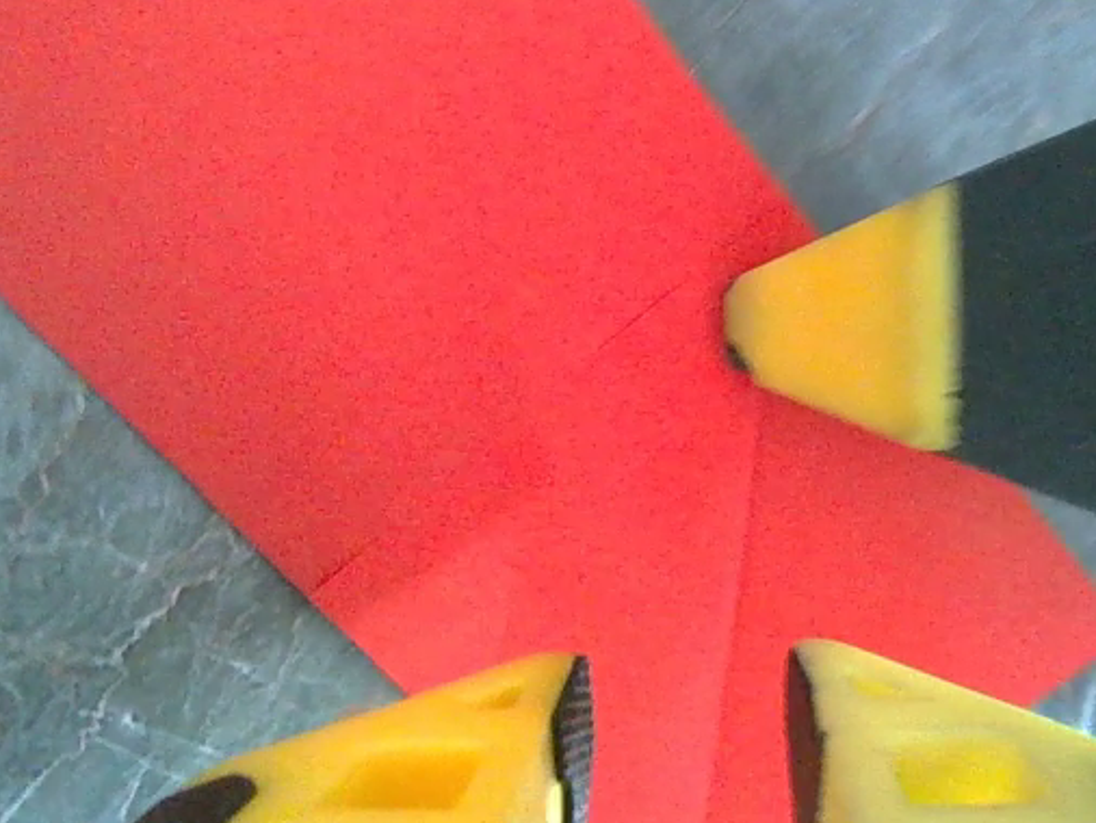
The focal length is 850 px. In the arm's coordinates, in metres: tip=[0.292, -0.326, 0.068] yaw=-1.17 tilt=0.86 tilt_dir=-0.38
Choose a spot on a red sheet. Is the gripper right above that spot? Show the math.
Red sheet: pixel (369, 196)
Going straight down, the gripper lands at: (472, 622)
Offset right in the image ≈ -0.018 m
Offset up in the image ≈ 0.067 m
Image right, in the arm's axes = (cos(yaw), sin(yaw)) = (cos(-1.17), sin(-1.17)) = (0.390, -0.921)
Image up, in the arm's axes = (-sin(yaw), cos(yaw)) = (0.921, 0.390)
Move = offset right × image right + offset up × image up = -0.018 × (0.390, -0.921) + 0.067 × (0.921, 0.390) = (0.055, 0.043) m
Target = tip + move = (0.292, -0.326) + (0.055, 0.043) = (0.347, -0.283) m
Distance to move = √(0.055² + 0.043²) = 0.070 m
Lined up (within 0.02 m)? 0.070 ≥ 0.02, so no
